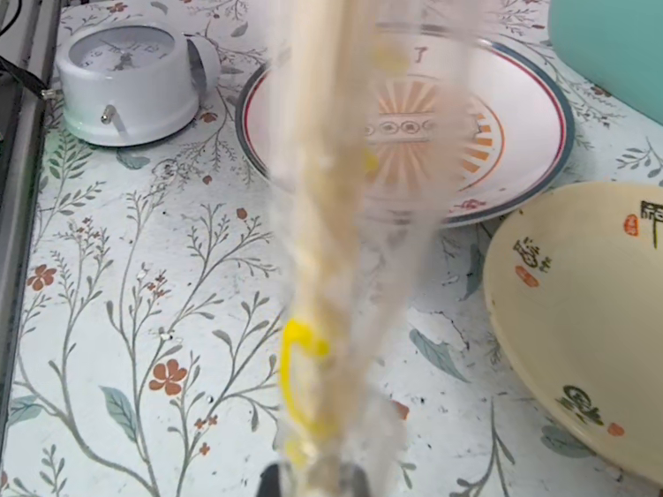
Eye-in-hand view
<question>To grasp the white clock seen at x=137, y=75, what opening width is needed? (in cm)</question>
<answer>9.9 centimetres</answer>
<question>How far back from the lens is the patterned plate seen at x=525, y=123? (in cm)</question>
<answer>36.1 centimetres</answer>
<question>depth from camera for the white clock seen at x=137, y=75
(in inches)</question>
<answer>14.0 inches</answer>
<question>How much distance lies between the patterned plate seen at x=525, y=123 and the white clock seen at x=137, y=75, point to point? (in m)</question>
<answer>0.236 metres</answer>
